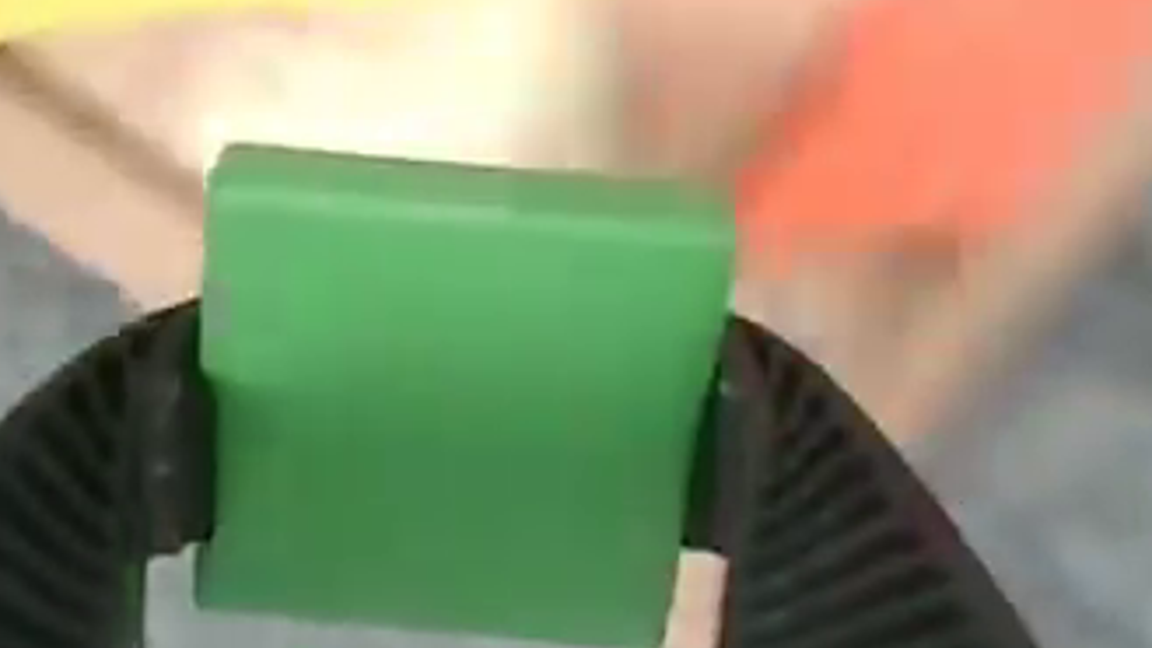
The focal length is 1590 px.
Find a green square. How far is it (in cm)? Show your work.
Pixel: (460, 355)
Endpoints: (207, 373), (698, 420)
Apparent size = √((698 - 207)² + (420 - 373)²) = 493 px
Actual size ≈ 3.6 cm
Depth = focal length × actual size / apparent size = 1590 × 3.6 / 493 = 11.6 cm
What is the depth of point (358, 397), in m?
0.12
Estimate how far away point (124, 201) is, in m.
0.17
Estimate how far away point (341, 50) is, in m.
0.17
